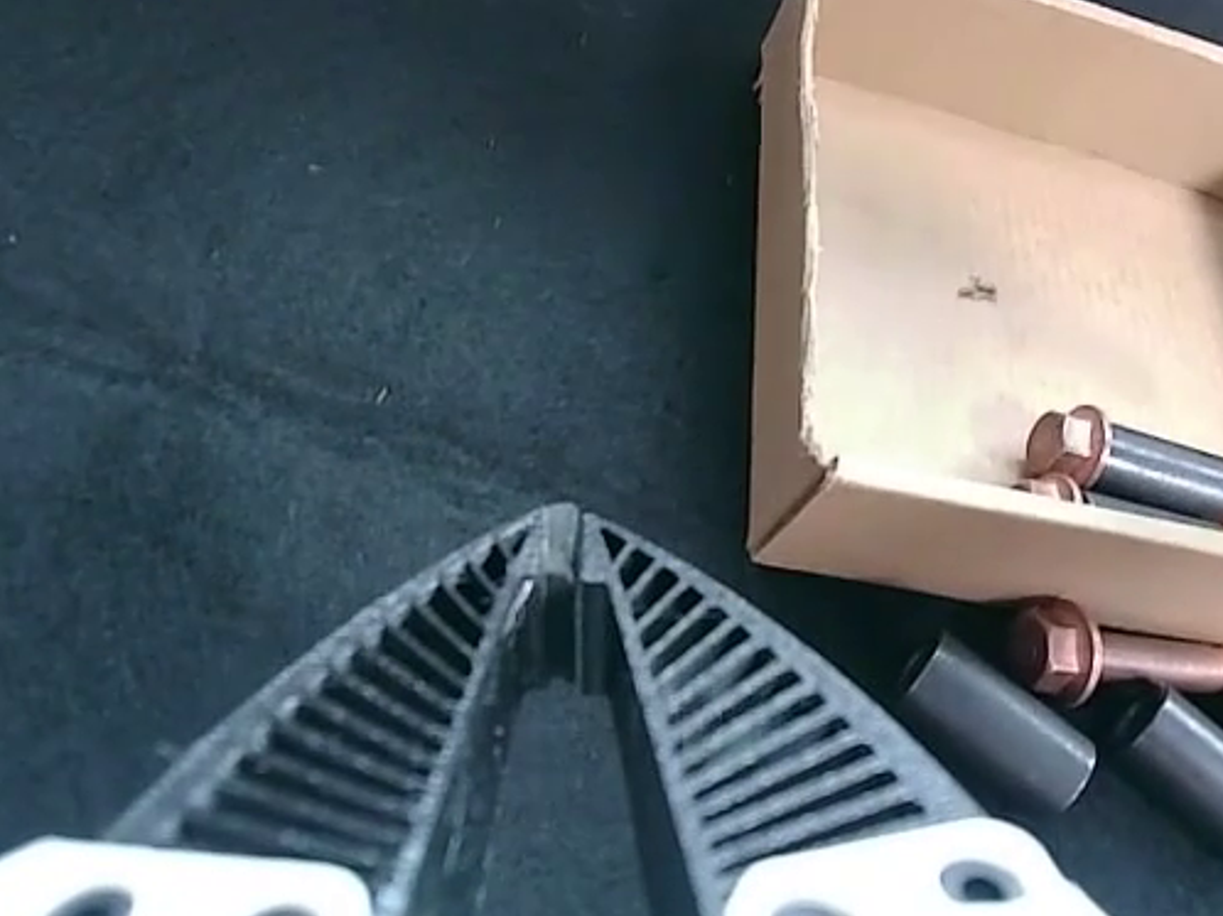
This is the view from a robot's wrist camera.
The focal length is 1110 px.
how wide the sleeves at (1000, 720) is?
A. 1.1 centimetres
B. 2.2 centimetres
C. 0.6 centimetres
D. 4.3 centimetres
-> B
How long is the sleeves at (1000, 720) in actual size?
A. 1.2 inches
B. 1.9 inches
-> B
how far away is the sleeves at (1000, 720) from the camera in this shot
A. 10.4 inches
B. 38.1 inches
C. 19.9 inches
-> A
